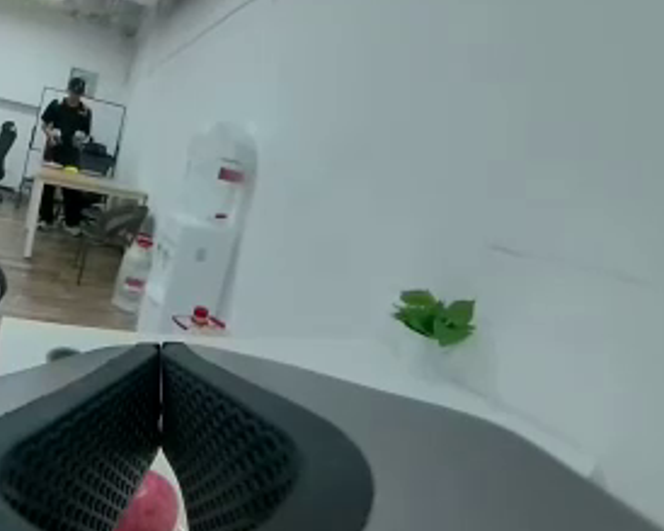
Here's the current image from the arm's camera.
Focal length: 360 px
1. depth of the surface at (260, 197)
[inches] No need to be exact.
Approximately 62 in.
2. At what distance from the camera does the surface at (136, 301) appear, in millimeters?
I'd say 2275 mm.
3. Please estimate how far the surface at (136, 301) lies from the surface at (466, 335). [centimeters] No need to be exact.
Straight line: 211 cm.
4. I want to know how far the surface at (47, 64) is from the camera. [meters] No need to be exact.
Somewhere near 3.33 m.
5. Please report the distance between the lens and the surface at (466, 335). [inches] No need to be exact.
About 34 in.
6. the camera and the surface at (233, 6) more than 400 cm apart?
No
